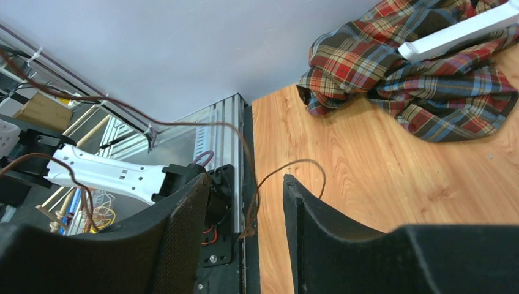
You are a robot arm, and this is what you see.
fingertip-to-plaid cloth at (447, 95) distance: 0.365 meters
